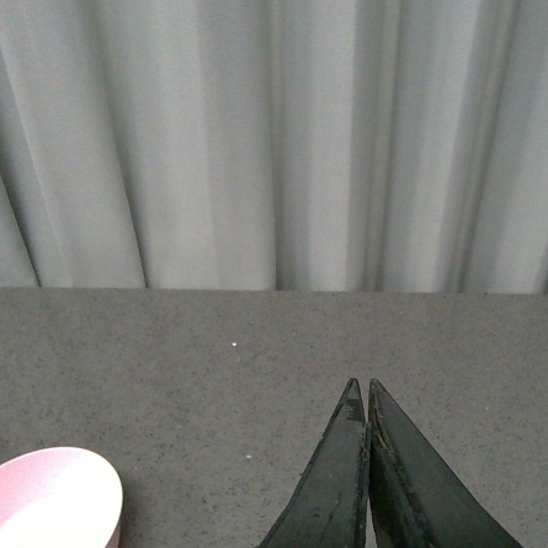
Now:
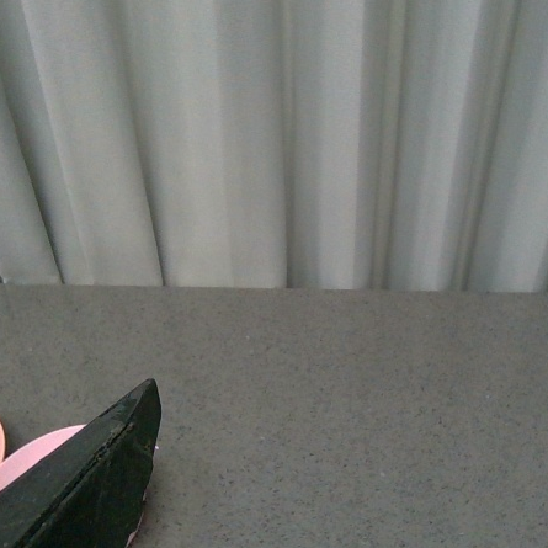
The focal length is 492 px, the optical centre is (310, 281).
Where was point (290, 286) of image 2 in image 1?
[279, 288]
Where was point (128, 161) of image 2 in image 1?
[105, 158]
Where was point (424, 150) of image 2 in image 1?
[420, 146]
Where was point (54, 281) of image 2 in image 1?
[30, 283]
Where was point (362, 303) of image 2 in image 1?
[355, 306]
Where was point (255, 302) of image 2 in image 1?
[242, 306]
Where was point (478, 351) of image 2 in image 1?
[476, 358]
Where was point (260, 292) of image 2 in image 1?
[248, 295]
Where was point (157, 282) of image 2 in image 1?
[138, 284]
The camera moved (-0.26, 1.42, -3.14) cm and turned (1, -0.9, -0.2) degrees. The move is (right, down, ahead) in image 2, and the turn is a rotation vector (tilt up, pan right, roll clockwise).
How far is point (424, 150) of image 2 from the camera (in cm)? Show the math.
Same point in image 1: (420, 146)
Lens distortion: small
Corrected for the turn = (420, 146) rotated by (-1, 0.9, 0.2) degrees = (428, 155)
Disparity in y = 155 - 150 = 5 px, too small to triangulate
Depth by eye: about 61.3 cm
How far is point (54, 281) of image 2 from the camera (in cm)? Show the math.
Same point in image 1: (30, 283)
Lens distortion: small
Corrected for the turn = (30, 283) rotated by (-1, 0.9, 0.2) degrees = (40, 291)
Disparity in x = 40 - 54 = -14 px
Pixels from centre = 40 - 310 = -270 px
Depth = (focal length * move right - pixels from centre * move ahead) / disparity = (492 * (-0.26) - (-270) * (-3.14)) / (-14) = (-127.92 - 847.8) / (-14) = -975.72 / (-14) = 69.7 cm
